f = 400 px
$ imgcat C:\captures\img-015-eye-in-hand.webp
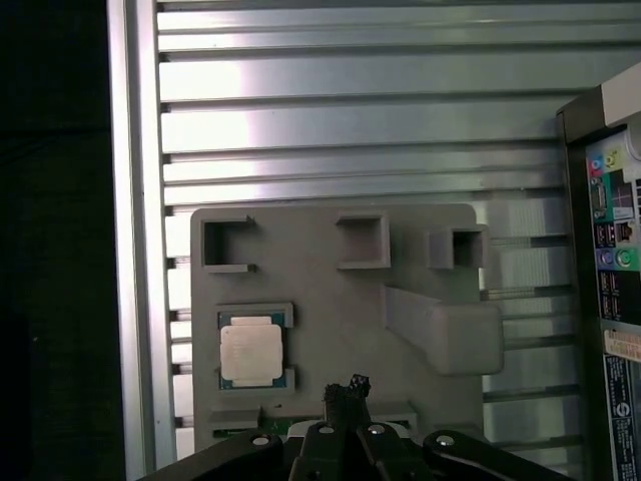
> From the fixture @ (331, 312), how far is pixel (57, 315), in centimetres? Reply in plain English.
Close to 109.5 cm.
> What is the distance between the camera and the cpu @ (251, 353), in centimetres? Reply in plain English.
Roughly 28.0 cm from the viewpoint.
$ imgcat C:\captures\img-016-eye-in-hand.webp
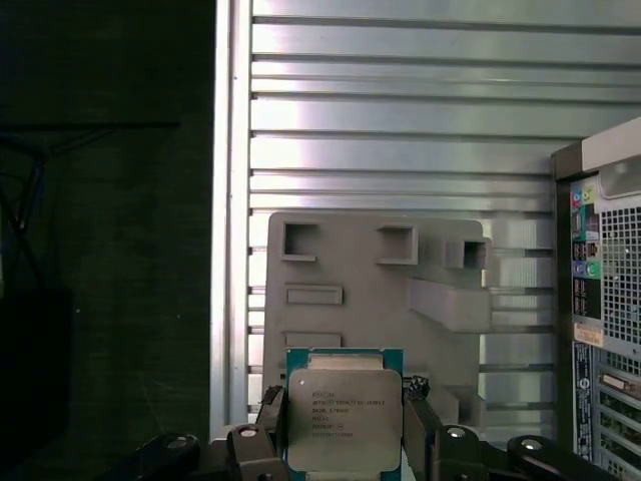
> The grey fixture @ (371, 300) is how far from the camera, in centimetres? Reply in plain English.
Roughly 39.9 cm.
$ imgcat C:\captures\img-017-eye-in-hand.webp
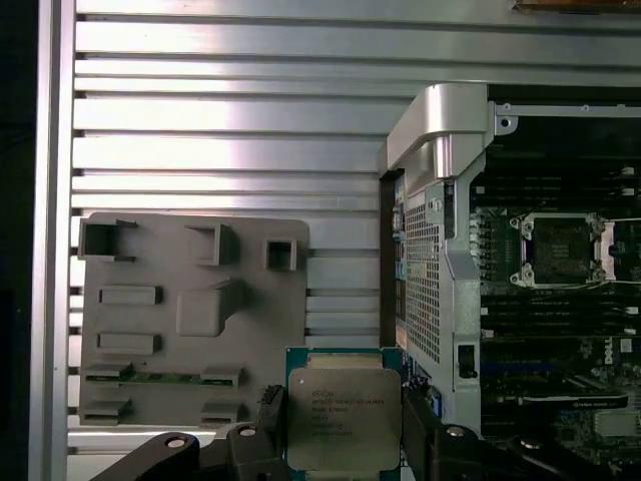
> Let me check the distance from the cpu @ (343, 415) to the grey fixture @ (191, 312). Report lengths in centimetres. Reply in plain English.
I'd say 14.1 cm.
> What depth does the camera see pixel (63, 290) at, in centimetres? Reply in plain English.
39.4 cm from the camera.
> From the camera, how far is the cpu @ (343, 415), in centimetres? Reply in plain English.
14.9 cm or so.
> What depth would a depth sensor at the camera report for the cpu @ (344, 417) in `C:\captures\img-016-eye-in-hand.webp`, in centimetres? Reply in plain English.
14.8 cm.
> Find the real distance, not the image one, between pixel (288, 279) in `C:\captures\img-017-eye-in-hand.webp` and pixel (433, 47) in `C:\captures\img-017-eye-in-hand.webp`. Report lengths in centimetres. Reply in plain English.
roughly 28.4 cm
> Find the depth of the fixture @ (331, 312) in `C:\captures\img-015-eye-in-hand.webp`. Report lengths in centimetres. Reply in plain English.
Approximately 29.8 cm.
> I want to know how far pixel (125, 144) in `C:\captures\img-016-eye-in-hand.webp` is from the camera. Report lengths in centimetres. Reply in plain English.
Around 122.8 cm.
